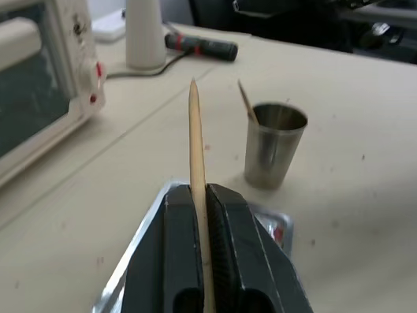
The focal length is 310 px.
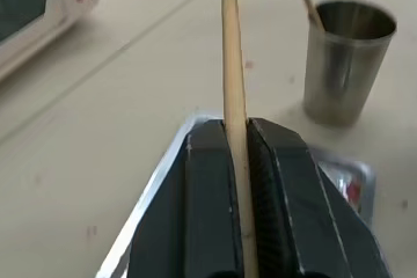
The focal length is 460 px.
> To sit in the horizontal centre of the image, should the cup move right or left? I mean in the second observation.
Left
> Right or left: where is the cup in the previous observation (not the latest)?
Right
